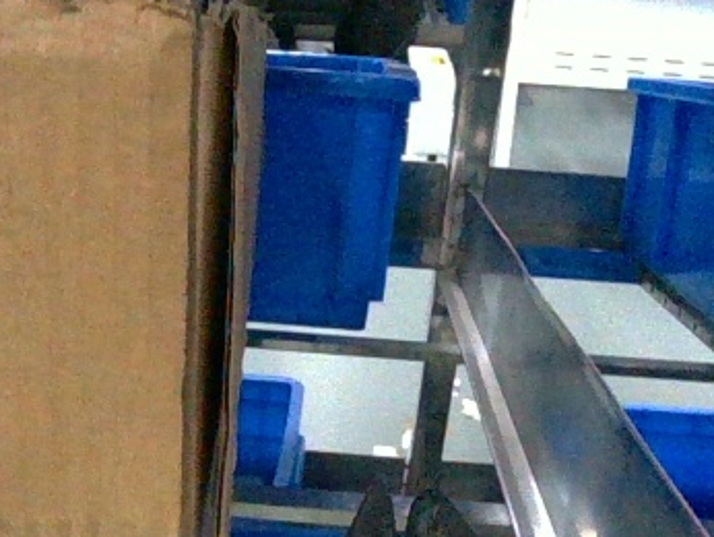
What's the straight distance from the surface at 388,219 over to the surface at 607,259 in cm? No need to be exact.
39 cm
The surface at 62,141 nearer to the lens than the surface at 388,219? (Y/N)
Y
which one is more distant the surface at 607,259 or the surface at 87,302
the surface at 607,259
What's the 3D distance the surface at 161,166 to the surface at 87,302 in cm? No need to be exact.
4 cm
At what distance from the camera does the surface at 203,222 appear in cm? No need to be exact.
20 cm
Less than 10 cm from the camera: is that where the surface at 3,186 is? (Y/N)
N
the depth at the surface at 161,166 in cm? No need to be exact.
19 cm
